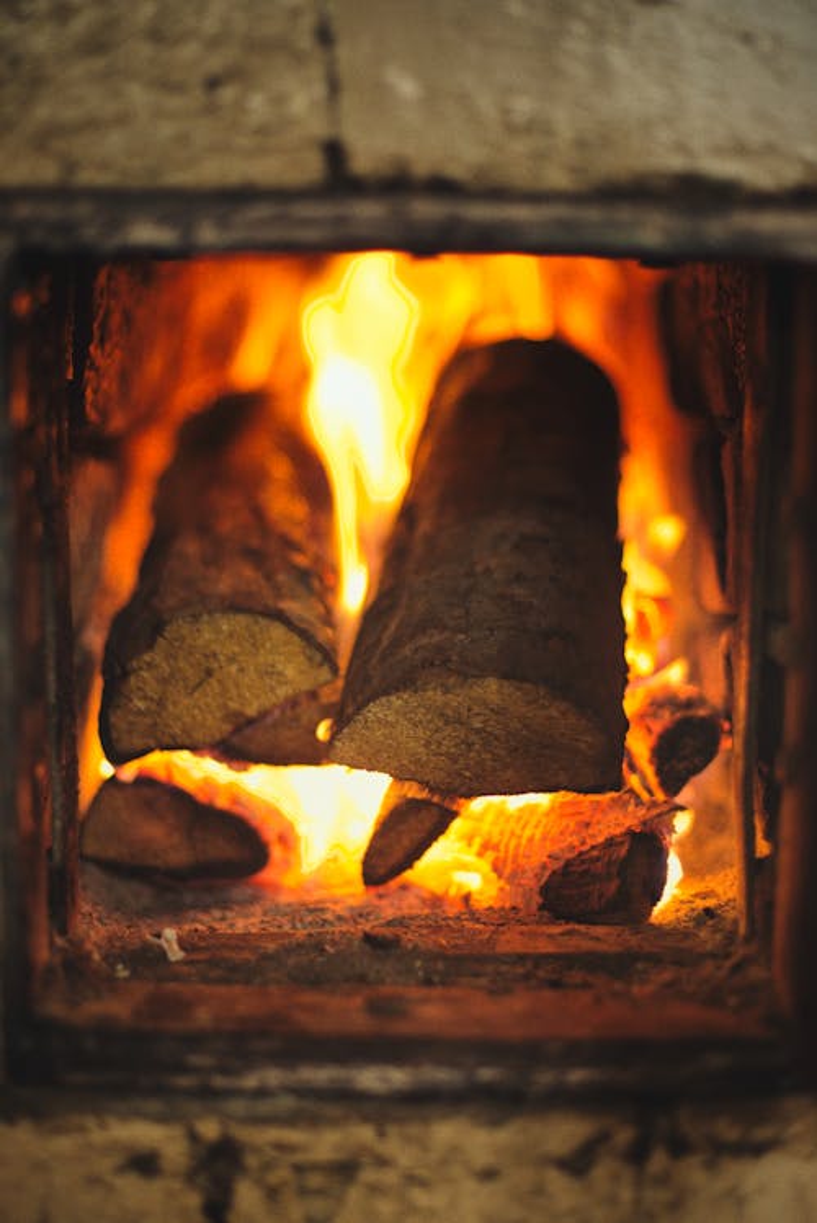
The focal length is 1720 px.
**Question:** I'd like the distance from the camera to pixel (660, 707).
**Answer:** 784 millimeters

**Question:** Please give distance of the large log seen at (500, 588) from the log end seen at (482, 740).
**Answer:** 62 millimeters

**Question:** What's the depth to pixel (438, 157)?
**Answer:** 558 millimeters

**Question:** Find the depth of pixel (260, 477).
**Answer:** 786 millimeters

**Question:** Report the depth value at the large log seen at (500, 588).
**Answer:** 703 millimeters

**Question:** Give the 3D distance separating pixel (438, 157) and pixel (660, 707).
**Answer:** 314 millimeters

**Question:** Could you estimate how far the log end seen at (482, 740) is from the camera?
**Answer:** 700 millimeters

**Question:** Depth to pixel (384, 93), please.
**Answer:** 566 millimeters

